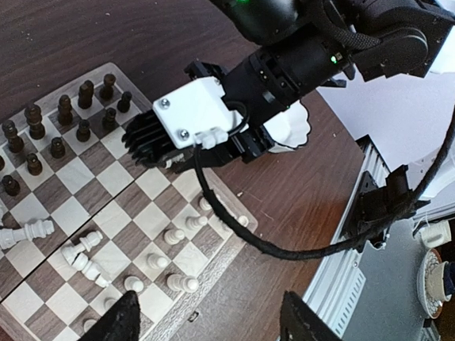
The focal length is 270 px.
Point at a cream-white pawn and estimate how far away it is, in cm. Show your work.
Location: (193, 223)
Edges: (185, 223), (207, 222)
Apparent size = √((207 − 185)² + (223 − 222)²) = 22 px
True size ≈ 2.4 cm
Depth = focal length × true size / apparent size = 270 × 2.4 / 22 = 29.5 cm
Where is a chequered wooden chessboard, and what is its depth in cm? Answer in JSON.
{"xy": [91, 190], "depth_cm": 25.1}
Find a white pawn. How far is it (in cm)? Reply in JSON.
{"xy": [188, 284], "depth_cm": 25.3}
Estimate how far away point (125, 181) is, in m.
0.271
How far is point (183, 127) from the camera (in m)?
0.176
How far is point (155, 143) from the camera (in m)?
0.173
